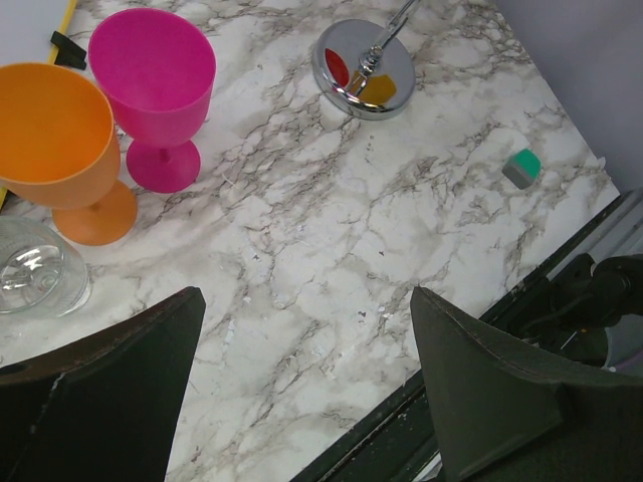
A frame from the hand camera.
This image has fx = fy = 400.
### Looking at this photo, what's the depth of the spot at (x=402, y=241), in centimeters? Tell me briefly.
The camera sees the spot at (x=402, y=241) at a depth of 49.8 cm.

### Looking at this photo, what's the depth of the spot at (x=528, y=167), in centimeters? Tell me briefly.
From the lens, the spot at (x=528, y=167) is about 57.4 cm away.

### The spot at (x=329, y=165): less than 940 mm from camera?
yes

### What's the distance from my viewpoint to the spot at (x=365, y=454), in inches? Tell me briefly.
The distance from the camera to the spot at (x=365, y=454) is 16.6 in.

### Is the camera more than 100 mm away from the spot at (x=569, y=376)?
no

